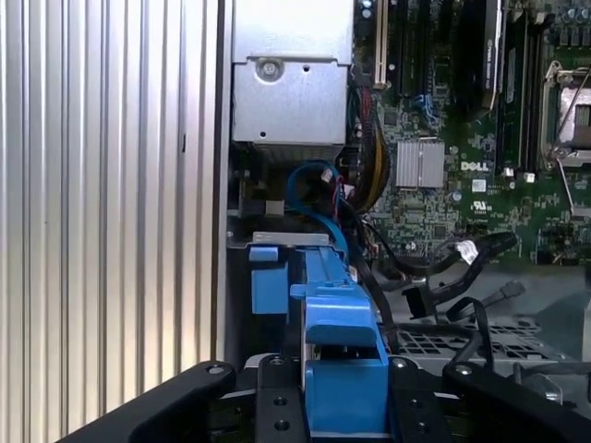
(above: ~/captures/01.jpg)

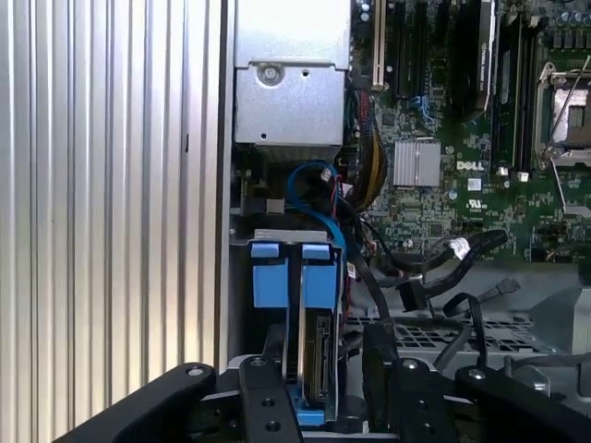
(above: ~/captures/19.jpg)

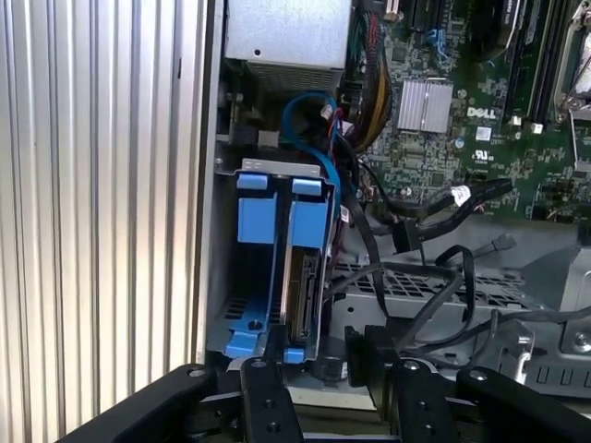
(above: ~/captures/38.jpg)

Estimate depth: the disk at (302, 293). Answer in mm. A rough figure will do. roughly 225 mm
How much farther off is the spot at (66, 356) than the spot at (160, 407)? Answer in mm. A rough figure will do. roughly 314 mm
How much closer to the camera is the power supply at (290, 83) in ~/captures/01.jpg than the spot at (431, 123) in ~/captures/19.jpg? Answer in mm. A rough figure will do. 150 mm
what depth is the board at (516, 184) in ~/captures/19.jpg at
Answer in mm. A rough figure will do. roughly 352 mm
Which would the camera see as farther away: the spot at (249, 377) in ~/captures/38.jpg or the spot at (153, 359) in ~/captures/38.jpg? the spot at (153, 359) in ~/captures/38.jpg
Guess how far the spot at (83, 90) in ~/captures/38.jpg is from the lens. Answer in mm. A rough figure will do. roughly 353 mm
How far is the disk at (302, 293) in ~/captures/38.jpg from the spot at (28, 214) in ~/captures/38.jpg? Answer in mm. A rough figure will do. roughly 324 mm
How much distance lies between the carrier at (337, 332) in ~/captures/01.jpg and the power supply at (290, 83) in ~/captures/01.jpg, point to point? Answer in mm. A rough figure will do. roughly 147 mm
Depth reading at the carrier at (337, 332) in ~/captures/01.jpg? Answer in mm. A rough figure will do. roughly 99 mm
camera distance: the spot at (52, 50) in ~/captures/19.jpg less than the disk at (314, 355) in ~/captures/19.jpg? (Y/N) N
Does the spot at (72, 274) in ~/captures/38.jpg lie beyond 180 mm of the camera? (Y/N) Y
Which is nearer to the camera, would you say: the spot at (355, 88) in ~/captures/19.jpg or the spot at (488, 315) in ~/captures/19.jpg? the spot at (355, 88) in ~/captures/19.jpg
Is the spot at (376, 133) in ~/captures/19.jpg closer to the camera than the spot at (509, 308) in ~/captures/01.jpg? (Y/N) Y
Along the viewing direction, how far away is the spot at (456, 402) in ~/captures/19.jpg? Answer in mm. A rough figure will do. roughly 95 mm
